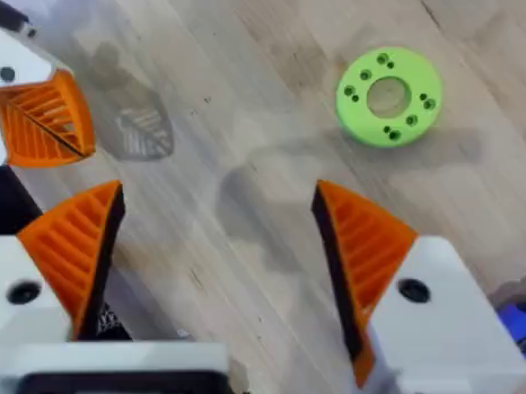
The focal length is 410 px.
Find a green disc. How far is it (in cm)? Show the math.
Position in the image: (387, 94)
Edge pixels: (354, 62), (423, 131)
Apparent size = sqrt((423 - 354)^2 + (131 - 62)^2) = 98 px
Physical size: about 8.9 cm
Depth = focal length * physical size / apparent size = 410 * 8.9 / 98 = 37.2 cm
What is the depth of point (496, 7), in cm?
36.8
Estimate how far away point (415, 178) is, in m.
0.398
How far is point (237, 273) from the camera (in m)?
0.451
